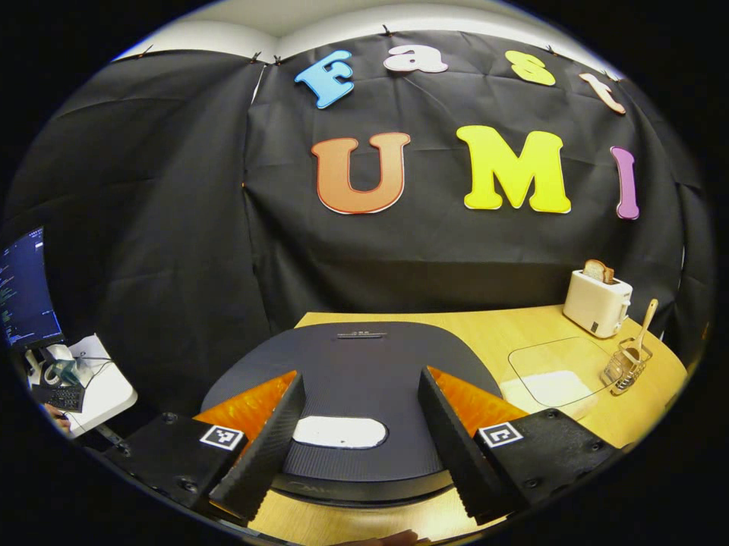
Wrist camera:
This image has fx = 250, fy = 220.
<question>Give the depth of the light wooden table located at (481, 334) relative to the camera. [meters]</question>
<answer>0.559 m.</answer>
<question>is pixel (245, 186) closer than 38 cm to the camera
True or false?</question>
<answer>False.</answer>
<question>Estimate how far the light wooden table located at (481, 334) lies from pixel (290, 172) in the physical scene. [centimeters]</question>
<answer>79.1 cm.</answer>
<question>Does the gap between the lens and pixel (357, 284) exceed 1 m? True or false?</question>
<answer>False.</answer>
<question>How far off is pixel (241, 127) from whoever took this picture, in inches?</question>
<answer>26.2 in.</answer>
